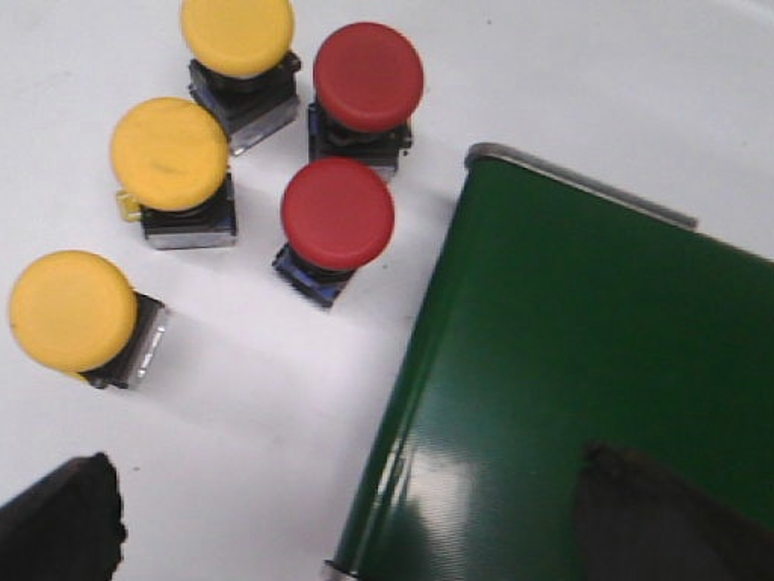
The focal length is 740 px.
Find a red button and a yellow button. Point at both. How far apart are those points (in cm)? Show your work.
Red button: pixel (368, 71), depth ≈ 24.9 cm
Yellow button: pixel (170, 144), depth ≈ 24.2 cm
Gap across the image ≈ 7.0 cm
Depth gap = 24.9 - 24.2 = 0.7 cm
Distance = √(gap across the image² + depth gap²) = √(7.0² + 0.7²) = 7.0 cm
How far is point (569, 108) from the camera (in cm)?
33.6
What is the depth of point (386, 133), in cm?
28.4
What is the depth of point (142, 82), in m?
0.322
